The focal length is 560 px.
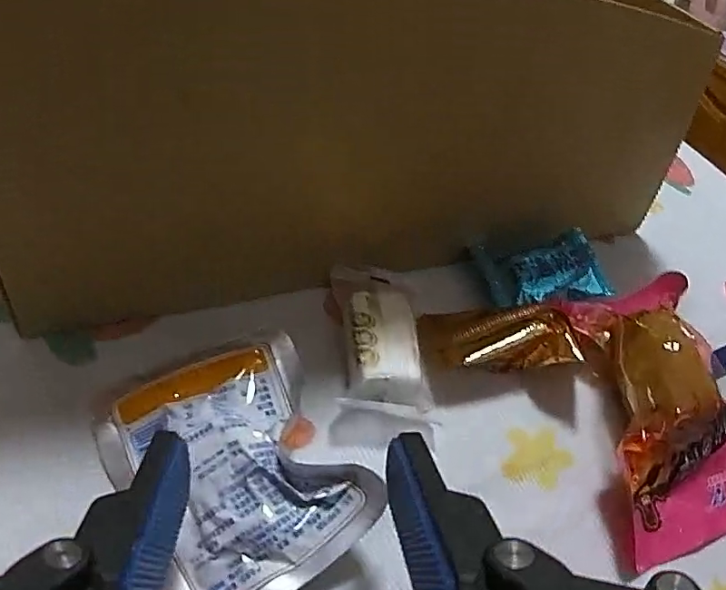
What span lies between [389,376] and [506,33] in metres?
0.114

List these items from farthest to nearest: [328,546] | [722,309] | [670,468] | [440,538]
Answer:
[722,309] > [670,468] > [328,546] > [440,538]

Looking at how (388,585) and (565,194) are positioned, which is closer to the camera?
(388,585)

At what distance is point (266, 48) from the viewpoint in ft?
0.435

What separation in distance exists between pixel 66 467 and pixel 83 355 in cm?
4.3

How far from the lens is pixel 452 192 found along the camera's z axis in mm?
202

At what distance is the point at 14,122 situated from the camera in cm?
11.7

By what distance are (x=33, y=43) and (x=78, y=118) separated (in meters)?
0.025

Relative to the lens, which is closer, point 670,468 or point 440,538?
point 440,538

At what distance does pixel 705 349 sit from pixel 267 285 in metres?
0.201

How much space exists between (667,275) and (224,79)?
18.8 cm

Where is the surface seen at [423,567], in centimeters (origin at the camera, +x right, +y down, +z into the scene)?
(1.1, 4.6, 8.7)

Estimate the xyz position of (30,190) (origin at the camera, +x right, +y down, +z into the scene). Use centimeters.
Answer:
(-9.1, -3.0, 13.3)

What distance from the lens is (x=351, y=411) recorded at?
17.6 cm

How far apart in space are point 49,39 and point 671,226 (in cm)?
32.7

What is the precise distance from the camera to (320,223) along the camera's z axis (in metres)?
0.187

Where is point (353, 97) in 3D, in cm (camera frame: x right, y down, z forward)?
(-0.2, -5.7, 15.5)

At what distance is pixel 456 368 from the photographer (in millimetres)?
196

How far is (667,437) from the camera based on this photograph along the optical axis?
0.162 m

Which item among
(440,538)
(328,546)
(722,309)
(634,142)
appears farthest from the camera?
(722,309)

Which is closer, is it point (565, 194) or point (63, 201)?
point (63, 201)

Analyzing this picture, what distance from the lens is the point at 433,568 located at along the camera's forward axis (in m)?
0.081

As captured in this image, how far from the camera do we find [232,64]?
0.433 feet
